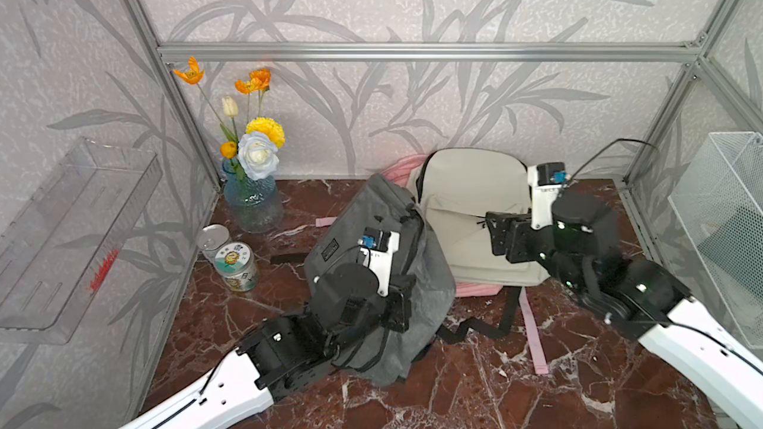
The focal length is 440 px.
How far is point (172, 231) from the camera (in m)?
1.065
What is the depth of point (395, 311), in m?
0.605
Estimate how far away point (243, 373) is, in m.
0.471
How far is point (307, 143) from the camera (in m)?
1.184
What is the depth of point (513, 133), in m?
1.172
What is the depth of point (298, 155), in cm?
121.6
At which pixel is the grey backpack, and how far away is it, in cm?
(393, 357), 72.1 cm
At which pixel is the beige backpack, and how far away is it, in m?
(459, 194), 1.096 m
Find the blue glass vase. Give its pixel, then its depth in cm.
(255, 205), 104.3 cm
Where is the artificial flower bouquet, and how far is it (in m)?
(255, 149), 0.817 m
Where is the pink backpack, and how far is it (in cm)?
(403, 170), 118.6 cm
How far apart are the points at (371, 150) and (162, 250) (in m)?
0.571
